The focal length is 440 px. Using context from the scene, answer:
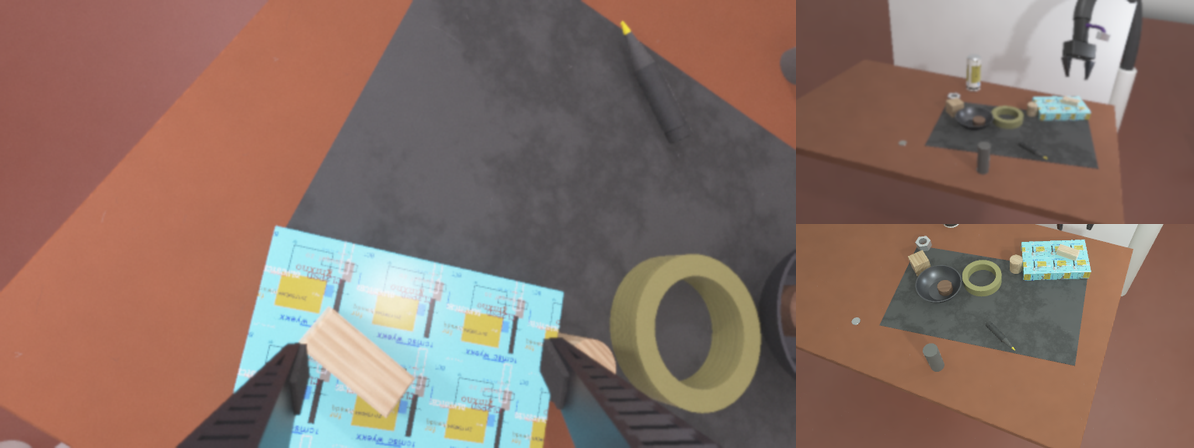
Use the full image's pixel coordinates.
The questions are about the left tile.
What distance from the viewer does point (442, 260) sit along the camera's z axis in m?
0.288

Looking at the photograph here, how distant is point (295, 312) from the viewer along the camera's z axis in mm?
233

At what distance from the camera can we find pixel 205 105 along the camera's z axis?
0.263m

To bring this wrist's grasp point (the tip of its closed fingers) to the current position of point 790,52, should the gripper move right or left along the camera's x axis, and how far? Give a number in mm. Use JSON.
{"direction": "right", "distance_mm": 329}

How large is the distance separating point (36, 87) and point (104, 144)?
0.147 metres

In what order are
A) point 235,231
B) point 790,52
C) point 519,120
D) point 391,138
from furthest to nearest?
point 790,52 → point 519,120 → point 391,138 → point 235,231

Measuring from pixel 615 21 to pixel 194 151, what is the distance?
32.4cm

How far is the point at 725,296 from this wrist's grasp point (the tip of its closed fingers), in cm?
28.7

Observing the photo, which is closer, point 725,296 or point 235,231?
point 235,231

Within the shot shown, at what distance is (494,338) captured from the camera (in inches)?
10.20

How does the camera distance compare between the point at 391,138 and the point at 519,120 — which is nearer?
the point at 391,138

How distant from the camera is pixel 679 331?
1.073 ft

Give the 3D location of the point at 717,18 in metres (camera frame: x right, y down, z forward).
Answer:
(0.272, -0.173, 0.376)

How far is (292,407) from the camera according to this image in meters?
0.122

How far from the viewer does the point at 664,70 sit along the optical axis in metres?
0.354

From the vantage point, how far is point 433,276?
0.254 meters

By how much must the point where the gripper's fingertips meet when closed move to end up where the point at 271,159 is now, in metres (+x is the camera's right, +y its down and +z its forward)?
(-0.085, -0.081, 0.131)

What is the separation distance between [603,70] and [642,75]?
0.029m

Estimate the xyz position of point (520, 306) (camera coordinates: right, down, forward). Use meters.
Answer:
(0.073, 0.049, 0.266)

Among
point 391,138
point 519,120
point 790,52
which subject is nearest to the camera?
point 391,138

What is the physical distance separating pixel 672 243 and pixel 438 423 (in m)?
0.226

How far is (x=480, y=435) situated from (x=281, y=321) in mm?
128

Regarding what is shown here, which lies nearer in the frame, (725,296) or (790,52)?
(725,296)

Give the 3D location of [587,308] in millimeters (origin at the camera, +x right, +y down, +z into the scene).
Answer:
(132, 59, 310)

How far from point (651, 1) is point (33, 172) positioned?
0.924 meters

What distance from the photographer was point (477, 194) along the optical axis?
0.299m
